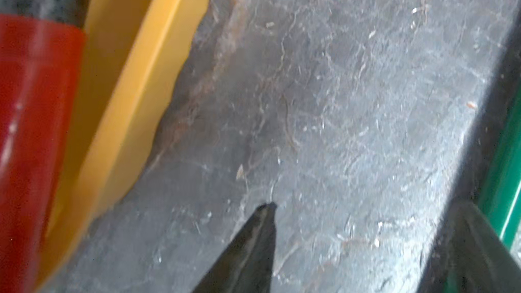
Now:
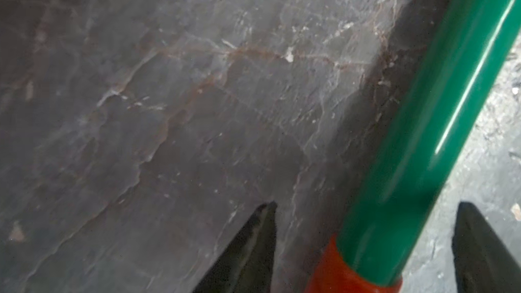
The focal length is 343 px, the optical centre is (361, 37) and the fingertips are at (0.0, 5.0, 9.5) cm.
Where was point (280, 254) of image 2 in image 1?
out of view
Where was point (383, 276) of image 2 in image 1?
out of view
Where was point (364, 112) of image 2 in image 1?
[424, 277]
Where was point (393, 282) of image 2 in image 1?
out of view
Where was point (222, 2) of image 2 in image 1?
[336, 211]
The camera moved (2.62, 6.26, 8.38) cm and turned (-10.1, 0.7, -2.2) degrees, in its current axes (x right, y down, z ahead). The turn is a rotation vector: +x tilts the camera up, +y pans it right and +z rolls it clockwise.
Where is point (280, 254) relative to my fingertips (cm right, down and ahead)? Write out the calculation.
Match in image 1: out of view, so can't triangulate
Depth ≈ 11.5 cm
Right of the camera ≈ -2.7 cm
Down from the camera ≈ 6.8 cm
From the fingertips = (right, down, depth) - fingertips = (-2.7, 6.8, 11.5) - (0.0, 5.0, 9.5) = (-2.7, 1.8, 2.0) cm
Between the fingers? no
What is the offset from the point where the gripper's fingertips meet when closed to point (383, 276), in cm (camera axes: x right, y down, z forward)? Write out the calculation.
Match in image 1: out of view, so can't triangulate
Depth ≈ 9.7 cm
Right of the camera ≈ 0.6 cm
Down from the camera ≈ 6.3 cm
From the fingertips = (right, down, depth) - fingertips = (0.6, 6.3, 9.7) - (0.0, 5.0, 9.5) = (0.6, 1.3, 0.2) cm
Between the fingers? maybe
